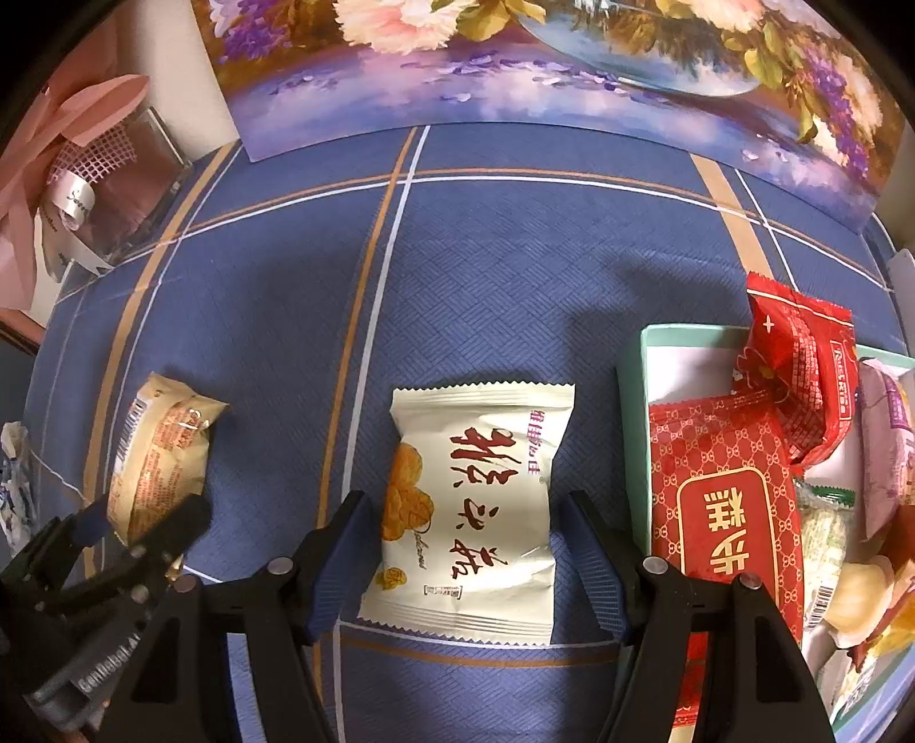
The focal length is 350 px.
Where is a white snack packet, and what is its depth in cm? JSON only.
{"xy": [468, 568], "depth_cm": 9.7}
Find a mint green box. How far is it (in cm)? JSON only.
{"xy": [675, 336], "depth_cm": 10.4}
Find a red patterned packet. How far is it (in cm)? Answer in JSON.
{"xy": [722, 491], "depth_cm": 8.7}
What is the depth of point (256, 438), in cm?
13.8
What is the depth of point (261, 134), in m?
0.185
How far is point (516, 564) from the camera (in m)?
0.096
